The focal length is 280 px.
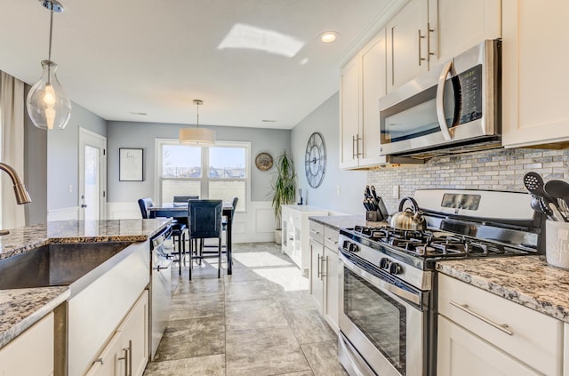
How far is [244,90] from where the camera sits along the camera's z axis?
3.59 metres

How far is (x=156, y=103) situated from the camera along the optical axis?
4207mm

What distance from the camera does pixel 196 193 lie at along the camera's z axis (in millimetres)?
5754

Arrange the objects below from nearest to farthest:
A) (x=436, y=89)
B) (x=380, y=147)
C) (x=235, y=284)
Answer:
(x=436, y=89) < (x=380, y=147) < (x=235, y=284)

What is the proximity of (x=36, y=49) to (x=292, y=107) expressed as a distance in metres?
2.96

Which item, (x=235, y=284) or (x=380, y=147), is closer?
(x=380, y=147)

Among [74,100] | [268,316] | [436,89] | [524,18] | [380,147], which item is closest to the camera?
[524,18]

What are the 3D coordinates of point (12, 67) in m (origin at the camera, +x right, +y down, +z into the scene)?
(-2.79, -1.24, 2.92)

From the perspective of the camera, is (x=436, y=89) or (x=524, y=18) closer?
(x=524, y=18)

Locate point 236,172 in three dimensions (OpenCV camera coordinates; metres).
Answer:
(-0.99, -0.31, 5.93)

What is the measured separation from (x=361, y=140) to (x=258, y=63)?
1291 millimetres

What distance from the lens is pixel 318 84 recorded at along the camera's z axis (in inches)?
133

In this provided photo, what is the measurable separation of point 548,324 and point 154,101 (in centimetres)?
453

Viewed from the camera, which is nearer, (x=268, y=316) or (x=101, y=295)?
(x=101, y=295)

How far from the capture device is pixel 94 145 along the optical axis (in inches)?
192

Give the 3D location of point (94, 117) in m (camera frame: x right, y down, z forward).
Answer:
(-3.26, -1.21, 4.89)

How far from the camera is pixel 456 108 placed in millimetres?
1349

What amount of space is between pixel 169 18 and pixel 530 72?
2.15 m

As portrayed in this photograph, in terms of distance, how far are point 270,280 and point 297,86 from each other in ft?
7.95

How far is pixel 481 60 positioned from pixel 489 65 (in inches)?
1.6

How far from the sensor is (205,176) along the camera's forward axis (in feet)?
18.9

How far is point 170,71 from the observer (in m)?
3.00

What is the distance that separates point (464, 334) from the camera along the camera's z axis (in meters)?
1.02
